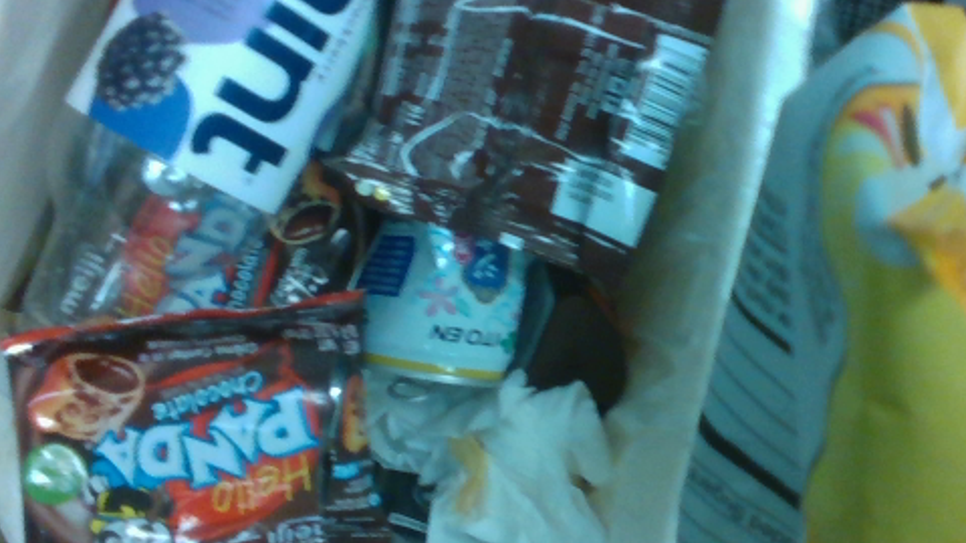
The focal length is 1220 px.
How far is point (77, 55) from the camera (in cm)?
34.8
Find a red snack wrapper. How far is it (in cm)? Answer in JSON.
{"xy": [194, 449], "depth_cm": 34.0}
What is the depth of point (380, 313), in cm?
37.2
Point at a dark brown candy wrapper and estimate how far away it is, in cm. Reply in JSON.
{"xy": [541, 73], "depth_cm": 36.0}
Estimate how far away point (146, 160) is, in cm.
35.4
